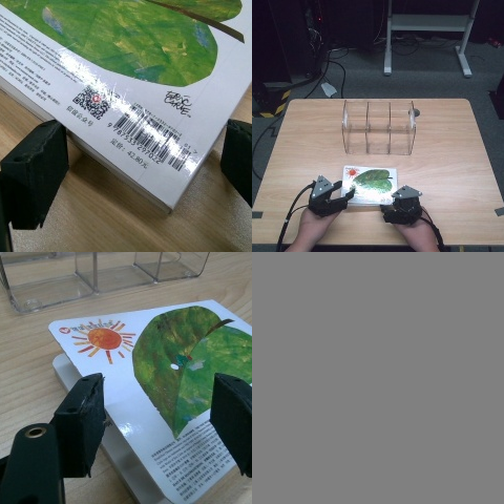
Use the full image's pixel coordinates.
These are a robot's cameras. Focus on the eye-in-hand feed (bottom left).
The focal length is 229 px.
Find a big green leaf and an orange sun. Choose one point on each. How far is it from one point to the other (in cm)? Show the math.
Big green leaf: at (197, 359), depth ~ 16.5 cm
Orange sun: at (104, 337), depth ~ 16.1 cm
Gap across the image ~ 6.9 cm
Depth gap = 16.5 - 16.1 = 0.4 cm
Distance = sqrt(gap across the image**2 + depth gap**2) = sqrt(6.9**2 + 0.4**2) = 6.9 cm
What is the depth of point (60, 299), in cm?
23.0
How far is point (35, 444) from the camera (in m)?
0.060
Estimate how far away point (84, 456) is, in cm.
7.2
